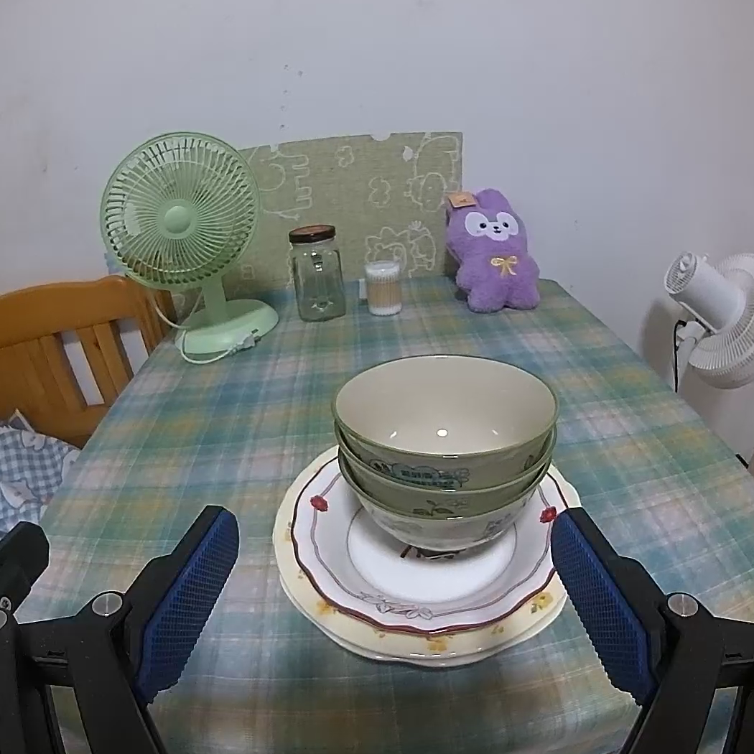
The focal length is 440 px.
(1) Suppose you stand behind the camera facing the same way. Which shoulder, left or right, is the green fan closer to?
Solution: left
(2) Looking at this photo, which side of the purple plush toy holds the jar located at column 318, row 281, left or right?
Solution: left
